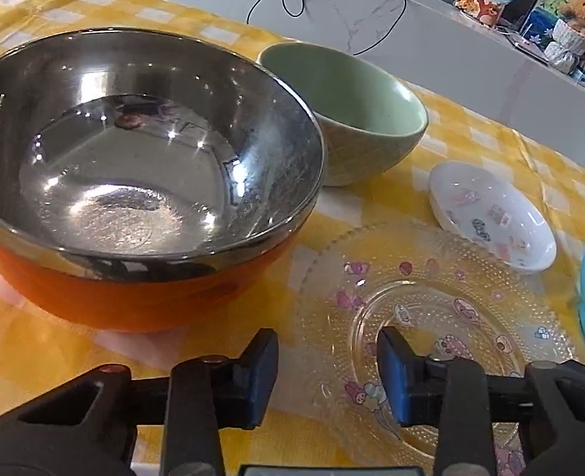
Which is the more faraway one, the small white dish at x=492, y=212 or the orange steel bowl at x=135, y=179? the small white dish
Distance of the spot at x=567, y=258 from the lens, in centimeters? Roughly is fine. The depth is 29 centimeters.
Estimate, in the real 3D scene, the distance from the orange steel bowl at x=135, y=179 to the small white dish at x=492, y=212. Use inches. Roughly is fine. They're about 9 inches apart.
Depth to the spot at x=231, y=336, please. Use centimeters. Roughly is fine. The camera is 17 centimeters from the spot at x=231, y=336.
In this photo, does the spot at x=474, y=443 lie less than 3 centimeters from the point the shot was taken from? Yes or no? No
